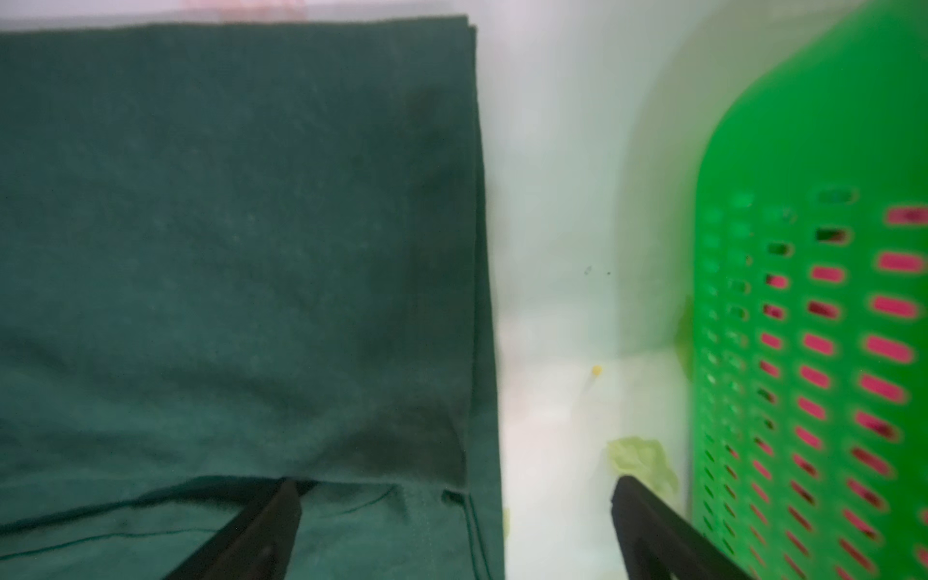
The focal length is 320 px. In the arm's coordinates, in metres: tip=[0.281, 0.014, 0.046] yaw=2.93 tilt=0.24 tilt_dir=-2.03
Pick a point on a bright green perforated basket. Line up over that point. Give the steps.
Bright green perforated basket: pixel (803, 200)
Spot straight below the gripper: (452, 415)
Offset right in the image ~ 0.077 m
Offset up in the image ~ 0.076 m
Image right, in the arm's axes = (cos(yaw), sin(yaw)) = (cos(2.93), sin(2.93)) = (-0.978, 0.210)
Image up, in the arm's axes = (-sin(yaw), cos(yaw)) = (-0.210, -0.978)
Move = offset right * image right + offset up * image up = 0.077 * (-0.978, 0.210) + 0.076 * (-0.210, -0.978) = (-0.091, -0.058) m
New position = tip + move = (0.281, 0.014) + (-0.091, -0.058) = (0.190, -0.044) m
Length of the move = sqrt((-0.091)**2 + (-0.058)**2) = 0.108 m
Lined up before moving (within 0.02 m)? 0.108 >= 0.02, so no
